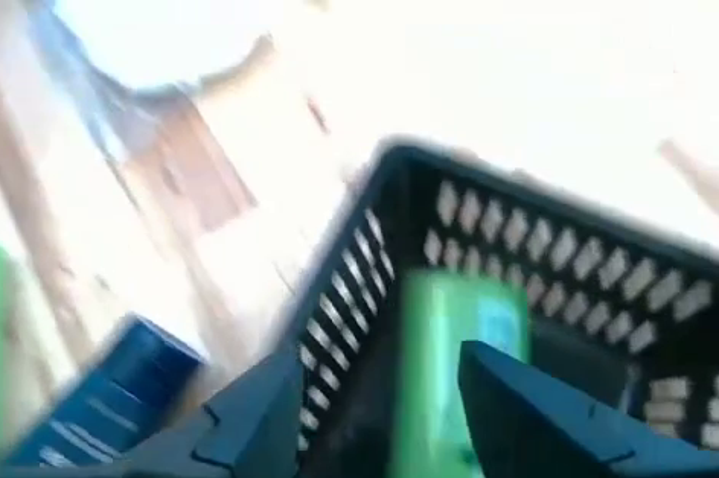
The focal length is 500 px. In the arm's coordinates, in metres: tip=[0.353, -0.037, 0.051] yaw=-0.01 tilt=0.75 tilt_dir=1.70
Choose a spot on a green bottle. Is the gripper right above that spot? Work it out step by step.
Green bottle: at (445, 398)
Where the gripper would land: (395, 387)
Gap right in the image ≈ 0.014 m
Gap up in the image ≈ -0.004 m
Image right, in the arm's axes = (cos(yaw), sin(yaw)) = (cos(-0.01), sin(-0.01)) = (1.000, -0.010)
Image up, in the arm's axes = (-sin(yaw), cos(yaw)) = (0.010, 1.000)
Move = gap right · image right + gap up · image up = 0.014 · (1.000, -0.010) + (-0.004) · (0.010, 1.000) = (0.014, -0.004) m
New position = tip + move = (0.353, -0.037) + (0.014, -0.004) = (0.367, -0.041) m
Distance to move = √(0.014² + (-0.004)²) = 0.015 m
Lined up (within 0.02 m)? 0.015 < 0.02, so yes
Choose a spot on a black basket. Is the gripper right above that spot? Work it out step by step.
Black basket: at (576, 305)
Where the gripper would land: (395, 387)
Gap right in the image ≈ 0.056 m
Gap up in the image ≈ 0.025 m
Image right, in the arm's axes = (cos(yaw), sin(yaw)) = (cos(-0.01), sin(-0.01)) = (1.000, -0.010)
Image up, in the arm's axes = (-sin(yaw), cos(yaw)) = (0.010, 1.000)
Move = gap right · image right + gap up · image up = 0.056 · (1.000, -0.010) + 0.025 · (0.010, 1.000) = (0.056, 0.024) m
New position = tip + move = (0.353, -0.037) + (0.056, 0.024) = (0.409, -0.013) m
Distance to move = √(0.056² + 0.024²) = 0.061 m
Lined up (within 0.02 m)? 0.061 ≥ 0.02, so no
